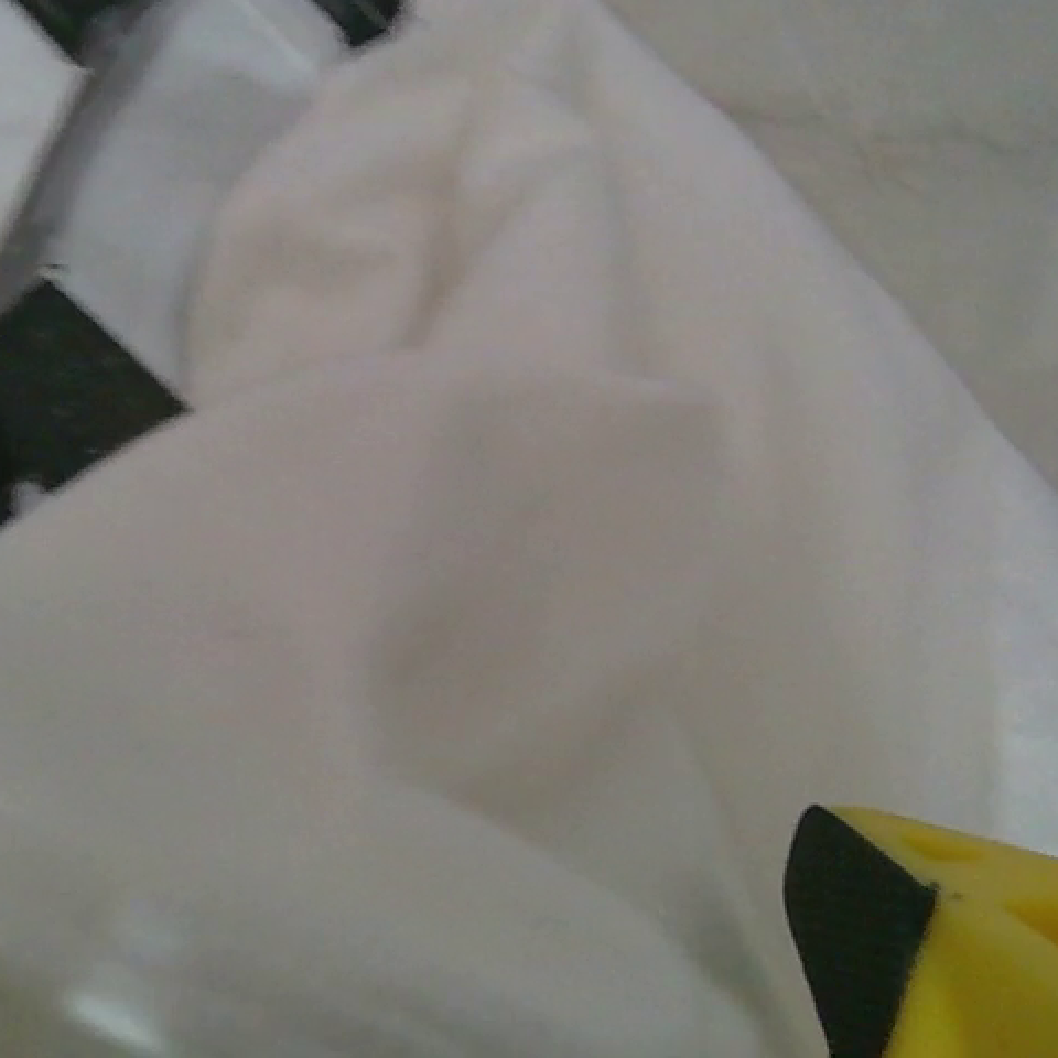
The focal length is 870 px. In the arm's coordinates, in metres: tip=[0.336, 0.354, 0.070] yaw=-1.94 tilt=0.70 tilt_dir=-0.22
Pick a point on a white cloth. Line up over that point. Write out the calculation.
White cloth: at (576, 538)
Where the gripper would land: (454, 815)
Error right in the picture: about 0.022 m
Error up in the picture: about 0.045 m
Picture right, in the arm's axes = (cos(yaw), sin(yaw)) = (cos(-1.94), sin(-1.94)) = (-0.361, -0.933)
Picture up, in the arm's axes = (-sin(yaw), cos(yaw)) = (0.933, -0.361)
Move = error right * picture right + error up * picture up = 0.022 * (-0.361, -0.933) + 0.045 * (0.933, -0.361) = (0.034, -0.037) m
Goal = tip + move = (0.336, 0.354) + (0.034, -0.037) = (0.370, 0.317) m
Distance to move = sqrt(0.034^2 + (-0.037)^2) = 0.050 m
Lined up already (within 0.02 m)? 0.050 >= 0.02, so no
